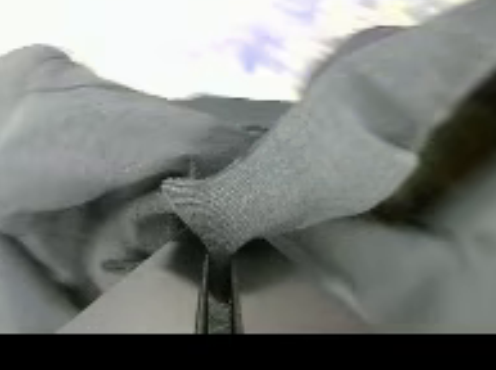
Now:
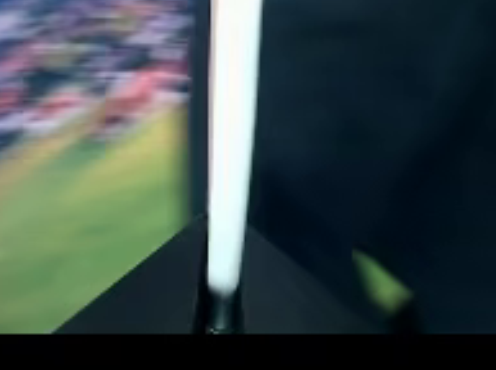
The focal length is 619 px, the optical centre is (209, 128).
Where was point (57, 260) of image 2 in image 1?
out of view
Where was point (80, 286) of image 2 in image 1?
out of view
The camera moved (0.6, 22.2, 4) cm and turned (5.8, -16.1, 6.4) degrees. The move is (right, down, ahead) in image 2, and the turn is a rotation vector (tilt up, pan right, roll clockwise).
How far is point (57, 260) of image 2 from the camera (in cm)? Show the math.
In image 1: out of view, so can't triangulate
Estimated depth ≈ 41.0 cm
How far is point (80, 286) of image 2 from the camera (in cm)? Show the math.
In image 1: out of view, so can't triangulate
Estimated depth ≈ 40.5 cm
